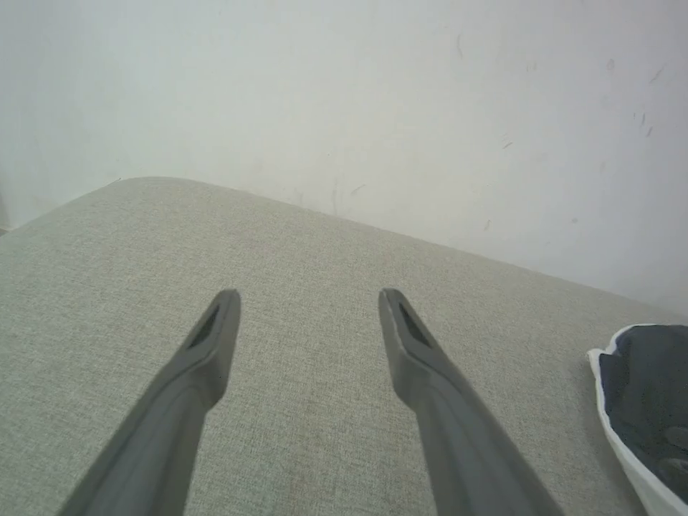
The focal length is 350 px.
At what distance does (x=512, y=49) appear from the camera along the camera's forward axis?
0.479 m

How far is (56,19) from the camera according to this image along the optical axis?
21.03 inches

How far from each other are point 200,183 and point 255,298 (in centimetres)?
28.6

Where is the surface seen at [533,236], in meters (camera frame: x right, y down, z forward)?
(0.319, -0.037, 0.615)

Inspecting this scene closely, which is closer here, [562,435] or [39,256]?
[562,435]

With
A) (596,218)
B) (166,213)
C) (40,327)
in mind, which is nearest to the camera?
(40,327)

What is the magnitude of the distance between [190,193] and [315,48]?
0.280 m

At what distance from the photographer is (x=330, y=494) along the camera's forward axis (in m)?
0.179

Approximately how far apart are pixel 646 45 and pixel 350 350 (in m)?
0.558

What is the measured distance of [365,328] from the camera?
0.897ft

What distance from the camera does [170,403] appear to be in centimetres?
6.4

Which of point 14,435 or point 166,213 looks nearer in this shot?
point 14,435

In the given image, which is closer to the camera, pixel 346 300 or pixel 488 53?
pixel 346 300

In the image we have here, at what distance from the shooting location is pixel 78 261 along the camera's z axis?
28.0cm

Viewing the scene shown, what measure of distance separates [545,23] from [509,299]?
0.371 meters

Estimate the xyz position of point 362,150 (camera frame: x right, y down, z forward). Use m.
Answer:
(0.030, -0.176, 0.580)

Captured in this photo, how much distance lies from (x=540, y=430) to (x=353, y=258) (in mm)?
212

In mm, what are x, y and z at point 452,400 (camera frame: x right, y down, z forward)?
(20, 27, 69)

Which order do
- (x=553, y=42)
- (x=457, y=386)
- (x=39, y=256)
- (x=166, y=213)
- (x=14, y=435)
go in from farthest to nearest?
1. (x=553, y=42)
2. (x=166, y=213)
3. (x=39, y=256)
4. (x=14, y=435)
5. (x=457, y=386)

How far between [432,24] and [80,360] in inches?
21.34

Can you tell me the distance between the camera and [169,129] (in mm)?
614

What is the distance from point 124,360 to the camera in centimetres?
20.9

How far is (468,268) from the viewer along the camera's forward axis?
41.7cm
